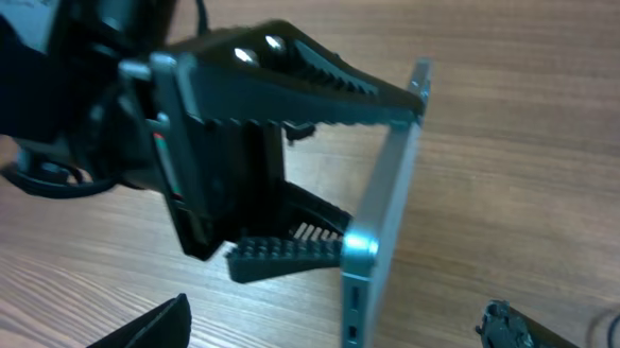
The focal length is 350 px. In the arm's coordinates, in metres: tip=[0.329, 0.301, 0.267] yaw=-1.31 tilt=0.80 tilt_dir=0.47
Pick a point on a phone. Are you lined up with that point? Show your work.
Phone: pixel (371, 212)
Going straight down, the gripper lands at: (336, 316)
Gap right in the image ~ 0.011 m
Gap up in the image ~ 0.026 m
Image right, in the arm's axes = (cos(yaw), sin(yaw)) = (cos(-1.31), sin(-1.31)) = (0.258, -0.966)
Image up, in the arm's axes = (-sin(yaw), cos(yaw)) = (0.966, 0.258)
Move = gap right * image right + gap up * image up = 0.011 * (0.258, -0.966) + 0.026 * (0.966, 0.258) = (0.028, -0.004) m
Goal = tip + move = (0.329, 0.301) + (0.028, -0.004) = (0.357, 0.297) m
Distance to move = sqrt(0.028**2 + (-0.004)**2) = 0.028 m
Lined up (within 0.02 m)? 0.028 >= 0.02, so no
